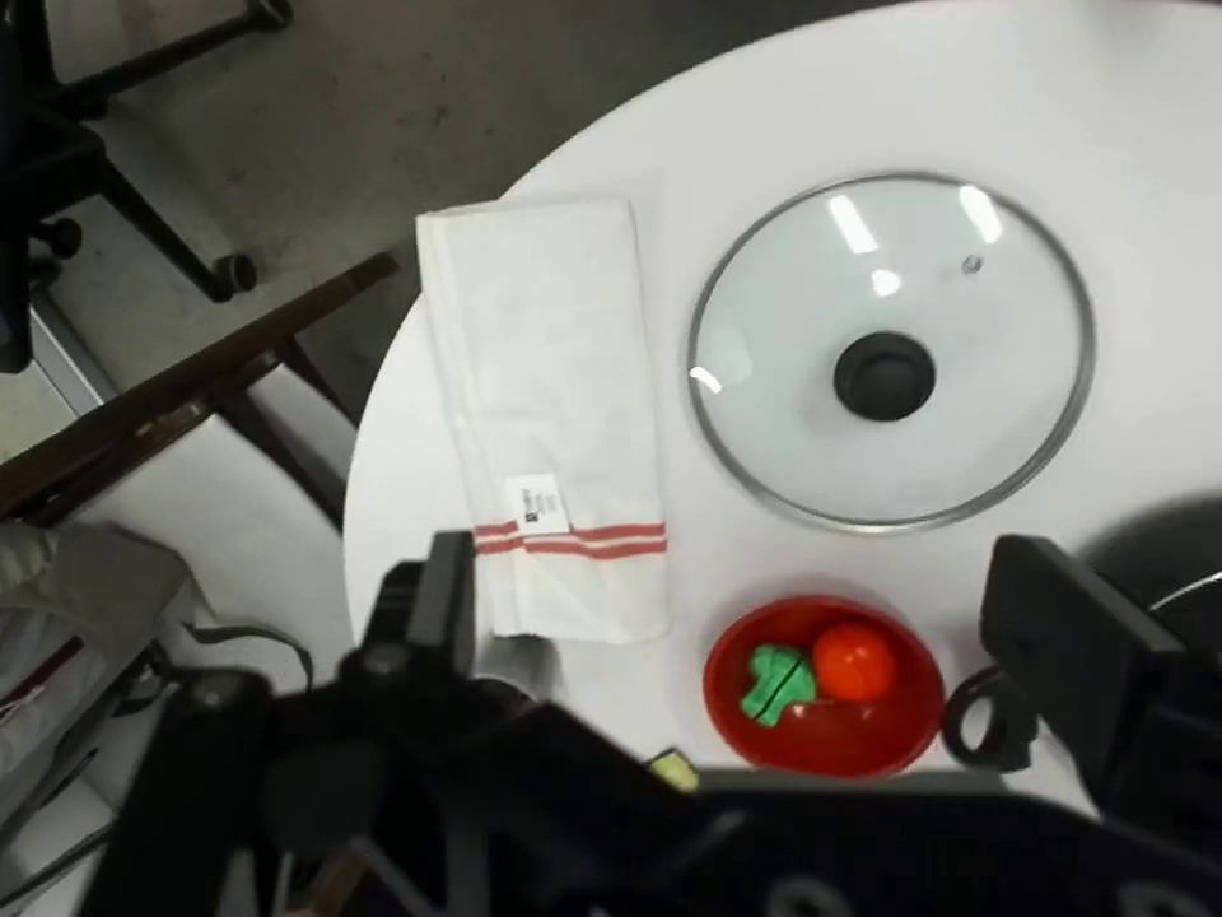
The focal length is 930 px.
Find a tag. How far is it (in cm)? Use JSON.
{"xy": [530, 488], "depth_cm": 70.8}
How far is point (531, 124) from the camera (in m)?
1.327
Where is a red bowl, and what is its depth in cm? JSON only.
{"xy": [835, 740], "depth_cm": 70.8}
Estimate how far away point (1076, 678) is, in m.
0.135
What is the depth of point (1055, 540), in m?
0.635
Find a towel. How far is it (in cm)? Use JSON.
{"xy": [530, 269], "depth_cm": 63.2}
